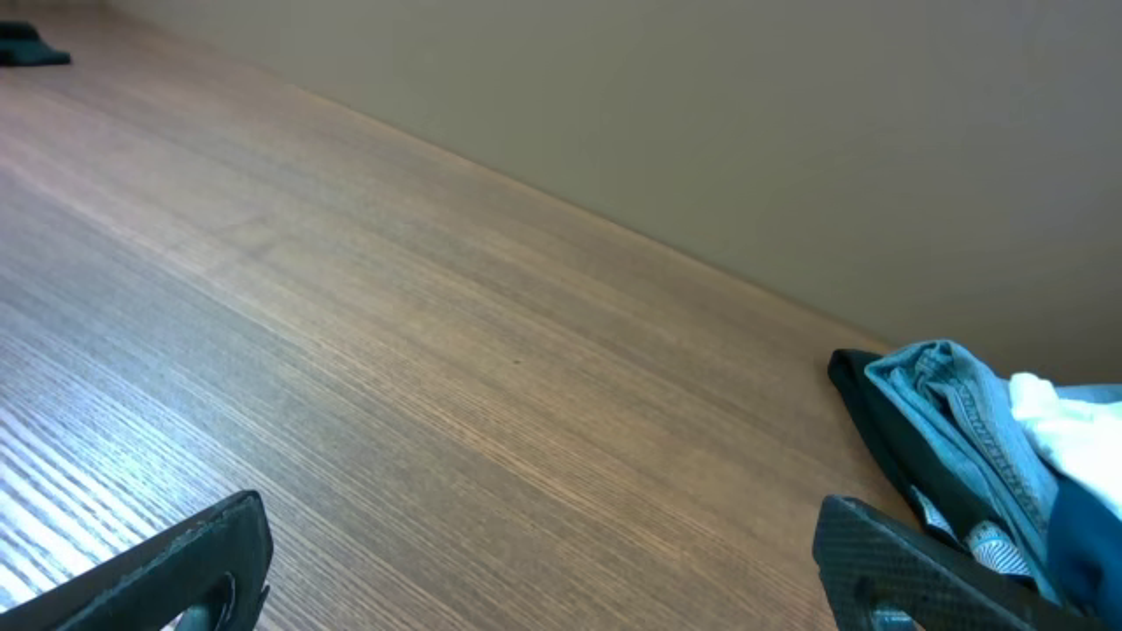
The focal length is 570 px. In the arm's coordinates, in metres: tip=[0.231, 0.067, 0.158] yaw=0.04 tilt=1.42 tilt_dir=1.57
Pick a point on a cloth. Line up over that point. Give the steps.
Cloth: pixel (1073, 428)
Spot straight below the gripper: below the picture
Gap right in the picture: about 0.378 m
Gap up in the picture: about 0.211 m
Picture right, in the arm's axes = (cos(yaw), sin(yaw)) = (cos(0.04), sin(0.04)) = (0.999, 0.040)
Picture up, in the arm's axes = (-sin(yaw), cos(yaw)) = (-0.040, 0.999)
Move = gap right * picture right + gap up * picture up = 0.378 * (0.999, 0.040) + 0.211 * (-0.040, 0.999) = (0.369, 0.226) m
Goal = tip + move = (0.231, 0.067) + (0.369, 0.226) = (0.600, 0.293) m
Distance to move = sqrt(0.369^2 + 0.226^2) = 0.433 m
Lined up before the move (within 0.02 m)? 0.433 >= 0.02, so no
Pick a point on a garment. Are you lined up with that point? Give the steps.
Garment: pixel (940, 386)
Spot straight below the gripper: below the picture
Gap right in the picture: about 0.314 m
Gap up in the picture: about 0.252 m
Picture right, in the arm's axes = (cos(yaw), sin(yaw)) = (cos(0.04), sin(0.04)) = (0.999, 0.040)
Picture up, in the arm's axes = (-sin(yaw), cos(yaw)) = (-0.040, 0.999)
Move = gap right * picture right + gap up * picture up = 0.314 * (0.999, 0.040) + 0.252 * (-0.040, 0.999) = (0.304, 0.264) m
Goal = tip + move = (0.231, 0.067) + (0.304, 0.264) = (0.535, 0.331) m
Distance to move = sqrt(0.304^2 + 0.264^2) = 0.403 m
Lined up (within 0.02 m)? 0.403 >= 0.02, so no
